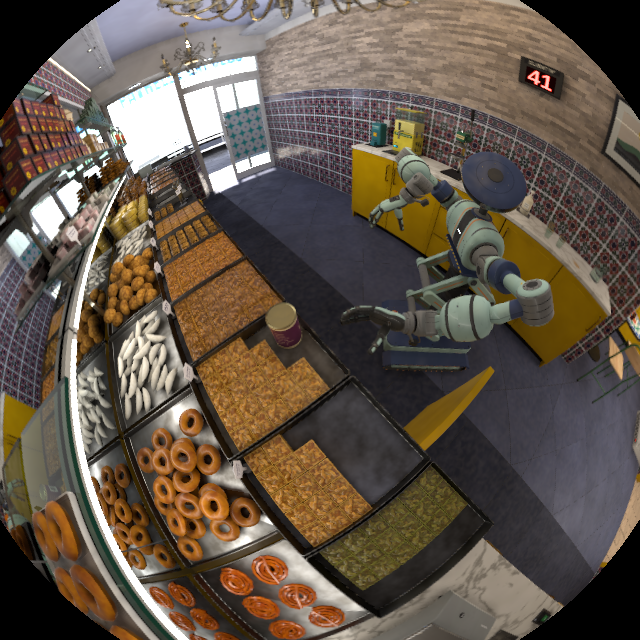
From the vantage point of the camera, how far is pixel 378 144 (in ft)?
5.633

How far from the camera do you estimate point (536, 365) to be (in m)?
1.347

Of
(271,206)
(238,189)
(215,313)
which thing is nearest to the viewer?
(215,313)

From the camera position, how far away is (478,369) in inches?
55.90

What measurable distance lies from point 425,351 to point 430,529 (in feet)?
3.968

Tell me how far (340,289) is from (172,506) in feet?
5.923

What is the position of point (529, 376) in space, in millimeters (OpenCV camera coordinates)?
(1788, 482, 1311)

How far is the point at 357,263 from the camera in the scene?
2.065 meters

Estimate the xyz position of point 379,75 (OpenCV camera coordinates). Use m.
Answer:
(0.577, -2.370, 1.219)

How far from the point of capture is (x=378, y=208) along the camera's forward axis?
0.738 m

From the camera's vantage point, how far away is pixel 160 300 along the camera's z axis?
29.34 inches

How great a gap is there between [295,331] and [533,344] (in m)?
2.019

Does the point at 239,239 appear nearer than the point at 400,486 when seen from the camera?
No

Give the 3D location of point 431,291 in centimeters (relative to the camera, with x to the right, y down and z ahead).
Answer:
(52.9, -13.5, 98.4)

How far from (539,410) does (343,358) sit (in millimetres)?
1771

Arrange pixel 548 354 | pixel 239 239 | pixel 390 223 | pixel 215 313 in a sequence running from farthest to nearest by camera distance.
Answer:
pixel 239 239 > pixel 390 223 > pixel 548 354 > pixel 215 313

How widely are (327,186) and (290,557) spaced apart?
3.748 meters

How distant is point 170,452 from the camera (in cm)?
41.5

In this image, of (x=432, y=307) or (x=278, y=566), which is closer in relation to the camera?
(x=278, y=566)

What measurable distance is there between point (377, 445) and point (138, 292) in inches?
39.25

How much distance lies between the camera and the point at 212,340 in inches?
24.20

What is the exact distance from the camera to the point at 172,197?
1.338m

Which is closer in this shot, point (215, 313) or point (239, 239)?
point (215, 313)
